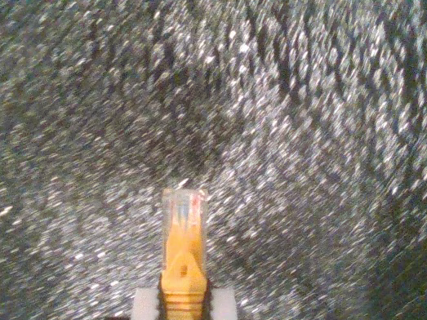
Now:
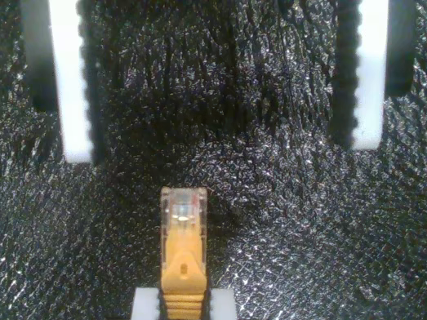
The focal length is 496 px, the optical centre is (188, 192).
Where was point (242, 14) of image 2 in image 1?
out of view
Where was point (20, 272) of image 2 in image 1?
out of view
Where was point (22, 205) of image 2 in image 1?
out of view
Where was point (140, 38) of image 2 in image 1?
out of view
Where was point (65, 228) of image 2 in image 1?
out of view
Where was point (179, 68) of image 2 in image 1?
out of view
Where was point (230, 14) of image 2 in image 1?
out of view
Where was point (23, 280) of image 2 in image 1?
out of view
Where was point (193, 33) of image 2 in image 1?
out of view
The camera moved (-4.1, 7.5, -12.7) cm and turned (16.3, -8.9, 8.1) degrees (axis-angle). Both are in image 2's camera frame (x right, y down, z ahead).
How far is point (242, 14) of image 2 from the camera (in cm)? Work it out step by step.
In image 1: out of view, so can't triangulate
Estimated depth ≈ 40.7 cm
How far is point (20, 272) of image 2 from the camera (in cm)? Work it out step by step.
In image 1: out of view, so can't triangulate
Estimated depth ≈ 41.1 cm
